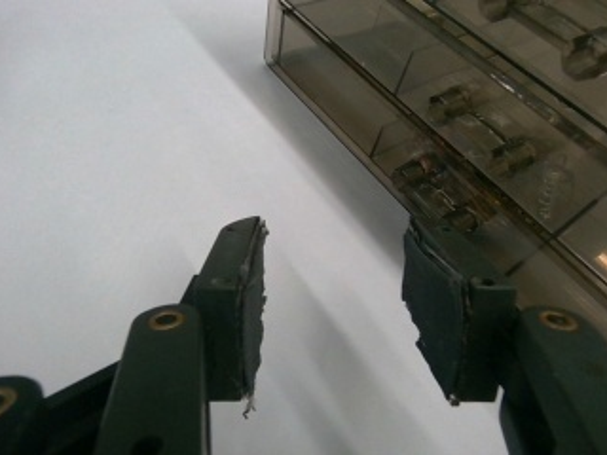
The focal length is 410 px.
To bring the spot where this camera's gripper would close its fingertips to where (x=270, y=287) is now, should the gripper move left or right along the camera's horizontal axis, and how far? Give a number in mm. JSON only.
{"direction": "left", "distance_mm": 19}

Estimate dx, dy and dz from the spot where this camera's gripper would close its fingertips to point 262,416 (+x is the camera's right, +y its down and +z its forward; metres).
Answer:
(-0.020, 0.050, 0.010)

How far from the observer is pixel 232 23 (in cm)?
23.2

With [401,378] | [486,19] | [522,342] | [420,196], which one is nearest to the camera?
[522,342]

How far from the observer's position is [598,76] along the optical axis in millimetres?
92

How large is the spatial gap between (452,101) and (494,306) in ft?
0.25

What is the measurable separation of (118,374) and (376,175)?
0.471ft

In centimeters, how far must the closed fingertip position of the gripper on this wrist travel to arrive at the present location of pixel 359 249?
4.9

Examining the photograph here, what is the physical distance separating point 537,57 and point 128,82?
171mm

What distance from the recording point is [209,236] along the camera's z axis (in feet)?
0.51

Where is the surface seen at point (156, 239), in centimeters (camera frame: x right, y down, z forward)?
(-5.4, 0.5, 15.1)

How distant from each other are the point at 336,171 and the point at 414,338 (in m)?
0.08

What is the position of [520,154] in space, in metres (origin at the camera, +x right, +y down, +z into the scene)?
(0.062, -0.021, 0.117)

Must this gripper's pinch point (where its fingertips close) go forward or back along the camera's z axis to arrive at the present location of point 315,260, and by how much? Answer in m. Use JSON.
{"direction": "forward", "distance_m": 0.042}

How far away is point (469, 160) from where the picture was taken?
0.448 ft

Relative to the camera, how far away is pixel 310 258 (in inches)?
6.10

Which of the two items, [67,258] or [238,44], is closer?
[67,258]

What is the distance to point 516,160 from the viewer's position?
11.7cm

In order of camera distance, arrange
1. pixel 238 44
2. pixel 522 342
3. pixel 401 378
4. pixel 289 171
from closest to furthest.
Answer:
pixel 522 342, pixel 401 378, pixel 289 171, pixel 238 44

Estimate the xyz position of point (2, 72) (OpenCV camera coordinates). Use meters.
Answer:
(-0.140, -0.072, 0.188)

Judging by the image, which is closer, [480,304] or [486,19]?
[480,304]

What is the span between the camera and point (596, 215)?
0.370 feet

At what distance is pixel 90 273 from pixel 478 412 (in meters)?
0.14

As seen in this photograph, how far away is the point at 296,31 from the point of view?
0.18 metres

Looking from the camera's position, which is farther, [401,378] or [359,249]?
[359,249]

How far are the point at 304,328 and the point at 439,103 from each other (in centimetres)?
8.4

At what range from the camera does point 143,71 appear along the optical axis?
200mm
